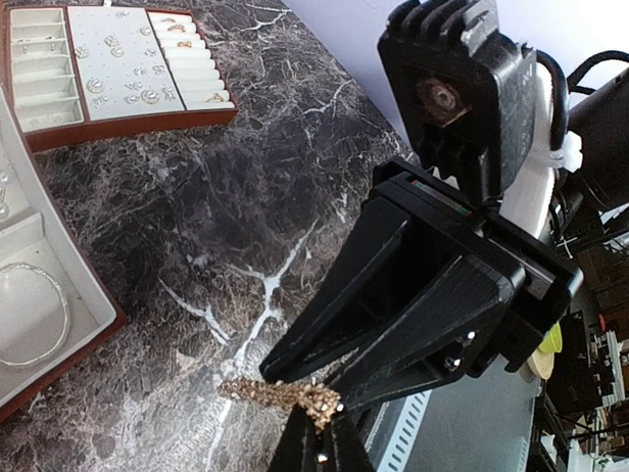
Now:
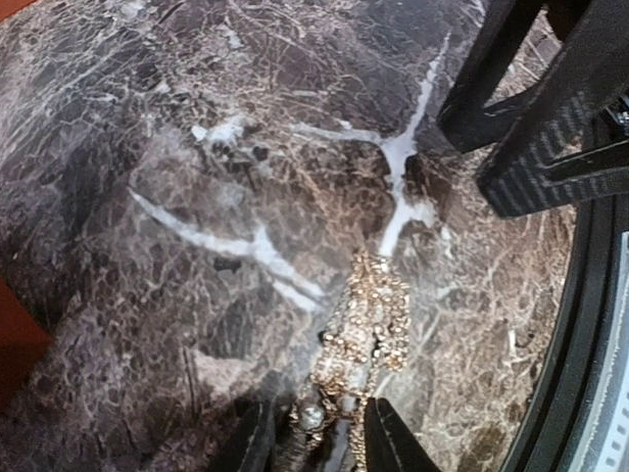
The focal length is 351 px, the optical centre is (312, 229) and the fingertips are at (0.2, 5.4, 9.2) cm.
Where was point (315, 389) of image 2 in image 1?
[220, 377]
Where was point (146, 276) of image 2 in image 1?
[161, 315]
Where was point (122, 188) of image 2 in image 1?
[154, 274]
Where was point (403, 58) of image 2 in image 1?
[285, 235]
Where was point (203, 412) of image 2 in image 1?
[175, 377]
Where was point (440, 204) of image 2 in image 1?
[285, 312]
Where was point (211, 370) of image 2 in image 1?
[181, 359]
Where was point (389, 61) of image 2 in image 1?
[278, 237]
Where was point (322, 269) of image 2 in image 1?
[230, 328]
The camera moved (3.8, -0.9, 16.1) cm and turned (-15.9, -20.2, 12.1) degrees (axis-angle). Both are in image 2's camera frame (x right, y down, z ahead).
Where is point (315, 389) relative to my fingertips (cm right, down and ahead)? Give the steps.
Same point in image 1: (220, 377)
Lens distortion: too large to triangulate
Depth by eye ≈ 10.3 cm
Right of the camera ≈ 0.1 cm
Down from the camera ≈ 5.1 cm
Offset = (right, down, depth) - fingertips = (0.1, 5.1, 10.3) - (0.2, 5.4, 9.2) = (-0.1, -0.3, 1.1) cm
If I closed now, would that point be between the fingertips? maybe
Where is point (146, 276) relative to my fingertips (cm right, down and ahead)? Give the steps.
Same point in image 1: (161, 315)
Lens distortion: noticeable, but triangulation still works here
With the camera's turn undone = (161, 315) rotated by (15.9, 20.2, -12.1) degrees = (305, 227)
Parallax in x = 305 - 146 = 159 px
Pixels from centre = 305 - 312 = -7 px
Depth = (focal length × move right - pixels from centre × move ahead) / parallax = (351 × 3.8 - (-7) × 16.1) / 159 = (1333.8 - (-112.7)) / 159 = 1446.5 / 159 = 9.1 cm
Right of the camera ≈ -4.6 cm
Down from the camera ≈ 1.3 cm
Offset = (right, down, depth) - fingertips = (-4.6, 1.3, 9.1) - (0.2, 5.4, 9.2) = (-4.8, -4.1, -0.1) cm
If I closed now, would that point be between the fingertips? no
